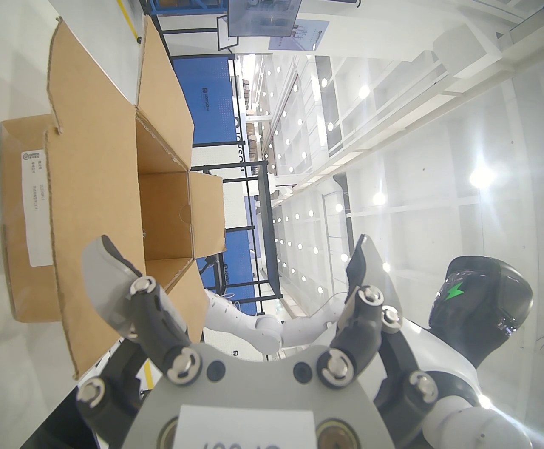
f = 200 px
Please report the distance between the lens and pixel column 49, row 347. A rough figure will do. Around 0.25 m.
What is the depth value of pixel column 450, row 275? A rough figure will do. Around 0.52 m.
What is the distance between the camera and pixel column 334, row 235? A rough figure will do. Around 5.63 m.
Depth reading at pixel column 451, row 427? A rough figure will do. Around 0.25 m.
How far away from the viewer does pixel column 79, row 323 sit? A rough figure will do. Around 0.12 m.
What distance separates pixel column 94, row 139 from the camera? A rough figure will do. Around 0.15 m.
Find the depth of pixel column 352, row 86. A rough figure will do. Around 4.35 m.
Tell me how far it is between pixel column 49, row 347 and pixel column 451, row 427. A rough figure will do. Around 0.58 m.
